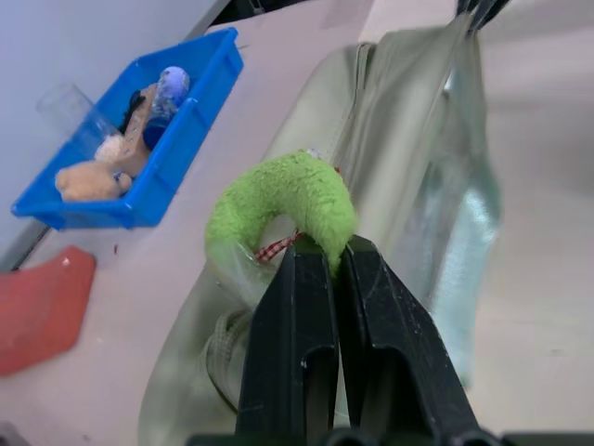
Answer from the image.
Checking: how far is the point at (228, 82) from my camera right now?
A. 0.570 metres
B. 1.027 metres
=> A
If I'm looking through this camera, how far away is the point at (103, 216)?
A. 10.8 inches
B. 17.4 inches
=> B
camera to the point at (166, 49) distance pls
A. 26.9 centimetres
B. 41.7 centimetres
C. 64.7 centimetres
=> C
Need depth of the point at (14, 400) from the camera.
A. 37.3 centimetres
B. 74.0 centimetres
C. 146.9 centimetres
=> A
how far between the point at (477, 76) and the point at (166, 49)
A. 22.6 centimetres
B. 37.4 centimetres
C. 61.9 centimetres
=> C
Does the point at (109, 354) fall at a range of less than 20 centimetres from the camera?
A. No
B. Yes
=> A
